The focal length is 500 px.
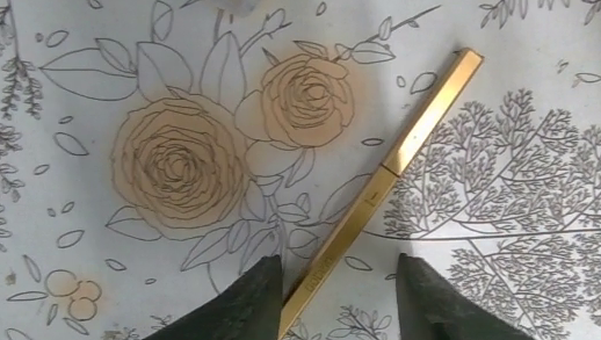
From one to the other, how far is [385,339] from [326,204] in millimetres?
48

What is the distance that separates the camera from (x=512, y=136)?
143 millimetres

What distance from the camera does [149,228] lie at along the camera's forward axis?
0.15 meters

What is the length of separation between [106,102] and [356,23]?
0.07 meters

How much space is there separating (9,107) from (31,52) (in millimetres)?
16

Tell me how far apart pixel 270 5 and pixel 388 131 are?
0.05 meters

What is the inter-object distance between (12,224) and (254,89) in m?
0.08

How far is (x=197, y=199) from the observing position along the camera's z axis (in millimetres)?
149

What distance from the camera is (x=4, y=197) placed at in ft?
0.50

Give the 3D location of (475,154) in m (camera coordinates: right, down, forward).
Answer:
(0.052, -0.005, 0.144)

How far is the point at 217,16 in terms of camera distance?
14.2 centimetres

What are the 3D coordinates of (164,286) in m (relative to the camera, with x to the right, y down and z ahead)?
(-0.041, 0.035, 0.153)

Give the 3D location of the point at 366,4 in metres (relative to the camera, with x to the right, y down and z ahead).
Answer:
(0.018, -0.046, 0.140)

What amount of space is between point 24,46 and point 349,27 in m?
0.09

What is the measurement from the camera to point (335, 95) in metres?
0.14

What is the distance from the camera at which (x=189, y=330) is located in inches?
3.46

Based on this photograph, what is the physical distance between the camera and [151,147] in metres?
0.15

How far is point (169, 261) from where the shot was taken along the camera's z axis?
15.2cm
